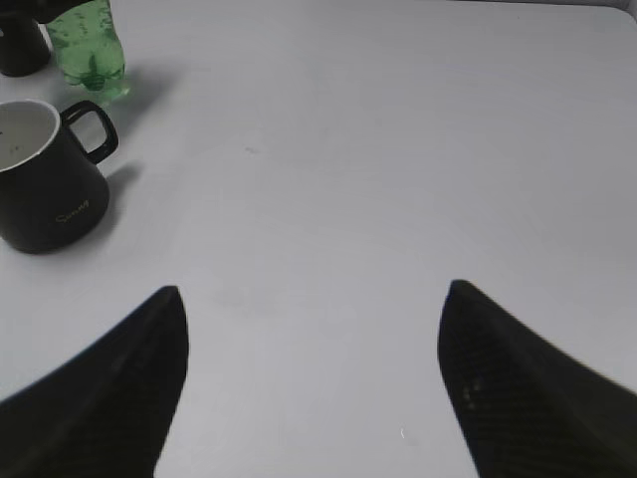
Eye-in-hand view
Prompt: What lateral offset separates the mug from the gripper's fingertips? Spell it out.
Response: Left eighteen centimetres.

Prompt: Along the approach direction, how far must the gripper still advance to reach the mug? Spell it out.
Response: Twenty-three centimetres.

